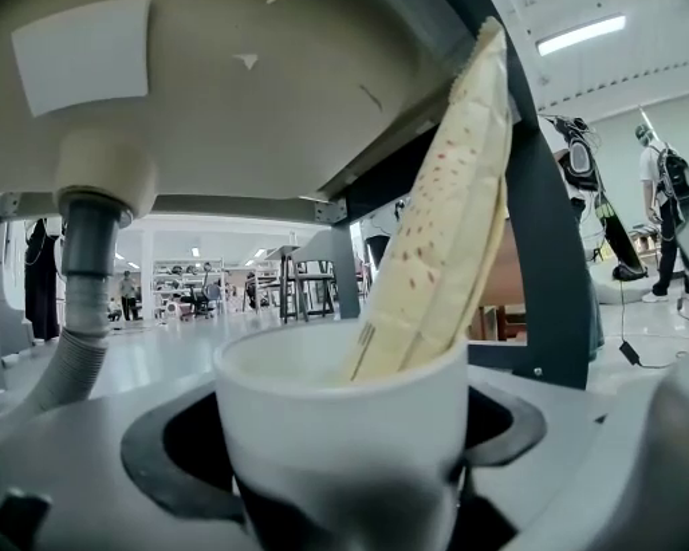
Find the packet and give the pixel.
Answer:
(449,212)

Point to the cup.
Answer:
(342,445)

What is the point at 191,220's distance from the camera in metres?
4.693

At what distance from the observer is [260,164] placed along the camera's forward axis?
0.555 ft

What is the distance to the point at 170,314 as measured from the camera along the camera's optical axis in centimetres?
376.4

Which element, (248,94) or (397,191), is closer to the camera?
(248,94)

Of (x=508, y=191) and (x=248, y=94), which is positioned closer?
(x=248, y=94)

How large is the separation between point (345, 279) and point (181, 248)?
6.753 metres

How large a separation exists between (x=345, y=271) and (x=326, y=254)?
1.295m

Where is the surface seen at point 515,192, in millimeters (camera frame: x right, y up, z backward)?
(178, 87, -164)

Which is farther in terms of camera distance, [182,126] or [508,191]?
[508,191]

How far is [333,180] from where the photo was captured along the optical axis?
36.9 cm

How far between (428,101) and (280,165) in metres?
0.200

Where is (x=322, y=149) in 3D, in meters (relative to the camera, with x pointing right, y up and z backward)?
(-0.021, 0.118, -0.171)

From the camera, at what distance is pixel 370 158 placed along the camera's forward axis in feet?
1.025

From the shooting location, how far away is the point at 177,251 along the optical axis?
497.4 cm

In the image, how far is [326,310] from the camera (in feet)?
7.262

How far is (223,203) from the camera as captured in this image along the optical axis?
0.302m

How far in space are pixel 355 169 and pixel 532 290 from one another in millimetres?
323
